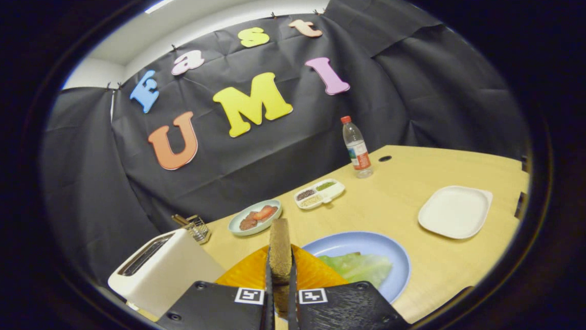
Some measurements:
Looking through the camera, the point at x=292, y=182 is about 81.9 cm away.
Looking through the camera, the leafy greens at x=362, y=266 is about 16.4 cm away.
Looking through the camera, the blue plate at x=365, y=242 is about 22.3 cm away.
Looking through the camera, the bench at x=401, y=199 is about 31.1 cm away.
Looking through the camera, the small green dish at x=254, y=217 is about 51.2 cm away.
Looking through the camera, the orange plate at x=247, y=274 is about 8.0 cm away.
